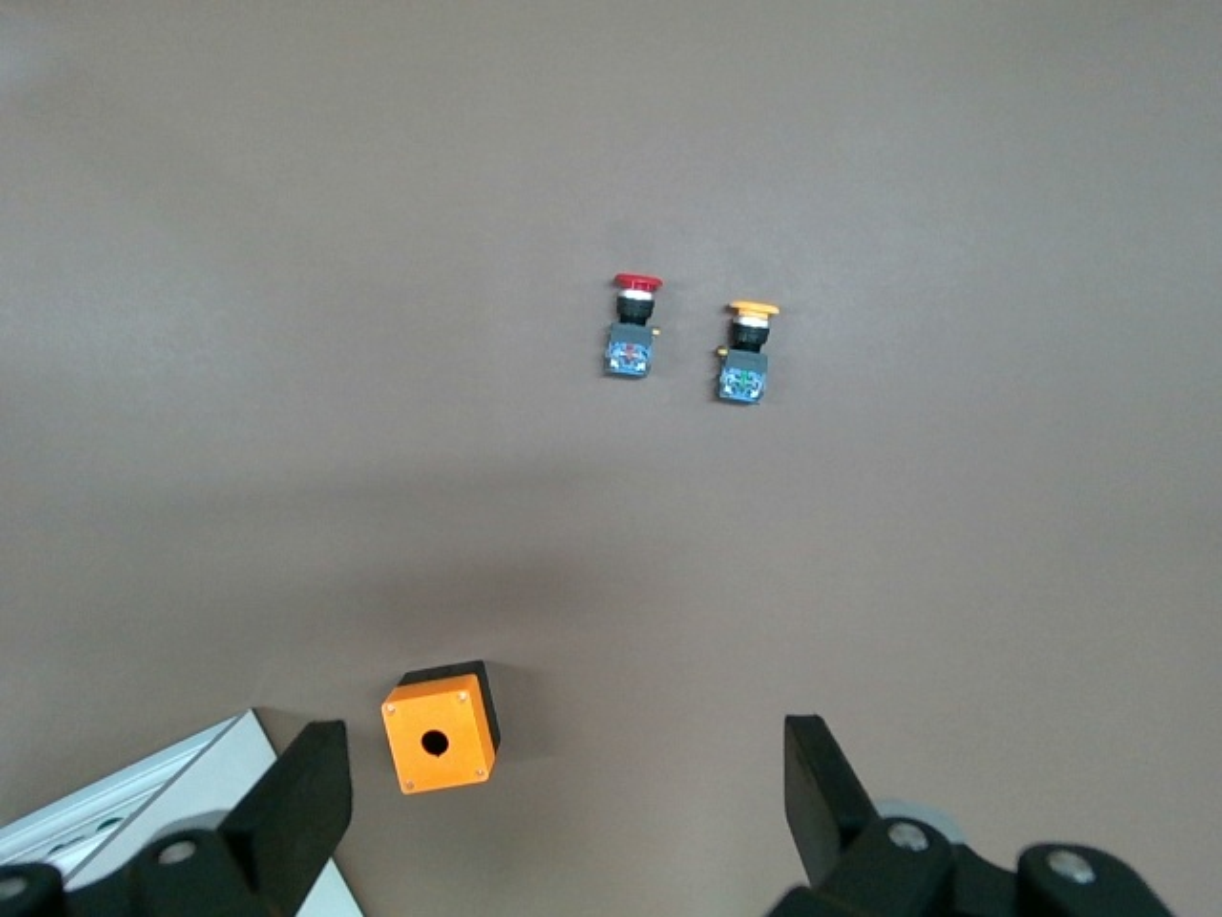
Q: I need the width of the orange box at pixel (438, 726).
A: 8.0 centimetres
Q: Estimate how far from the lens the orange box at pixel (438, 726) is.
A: 58.0 centimetres
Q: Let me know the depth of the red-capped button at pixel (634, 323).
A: 57.8 centimetres
